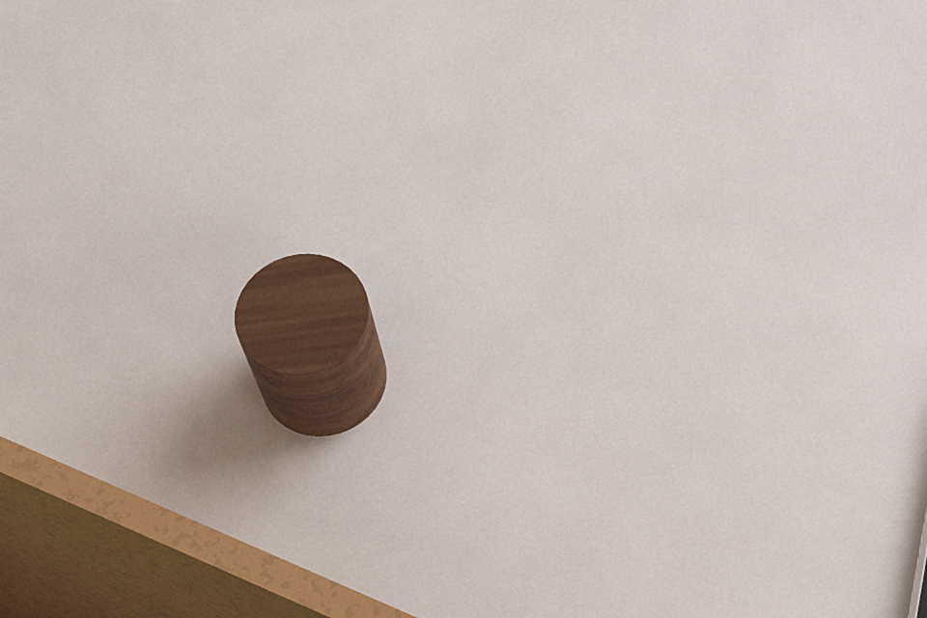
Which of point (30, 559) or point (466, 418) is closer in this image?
point (30, 559)

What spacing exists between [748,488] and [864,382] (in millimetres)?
49

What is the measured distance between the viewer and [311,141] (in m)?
0.646

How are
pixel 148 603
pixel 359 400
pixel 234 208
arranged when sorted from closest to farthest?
pixel 148 603 → pixel 359 400 → pixel 234 208

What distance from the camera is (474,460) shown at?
0.588m

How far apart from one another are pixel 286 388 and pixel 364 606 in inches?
7.25

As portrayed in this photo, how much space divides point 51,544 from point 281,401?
13.8 cm

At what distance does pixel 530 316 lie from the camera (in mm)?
609

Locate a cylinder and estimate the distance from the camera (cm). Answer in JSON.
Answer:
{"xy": [312, 344], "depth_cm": 56.1}

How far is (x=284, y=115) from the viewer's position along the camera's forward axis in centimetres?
65.2

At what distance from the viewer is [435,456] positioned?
0.590m

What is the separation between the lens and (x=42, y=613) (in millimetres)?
533

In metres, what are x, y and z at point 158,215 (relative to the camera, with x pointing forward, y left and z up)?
(0.638, 0.100, 0.030)

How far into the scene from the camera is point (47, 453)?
0.601m

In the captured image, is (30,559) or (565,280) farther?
(565,280)

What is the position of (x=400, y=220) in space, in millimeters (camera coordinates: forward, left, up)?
(629, 20, 28)

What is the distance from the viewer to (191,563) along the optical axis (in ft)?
1.324
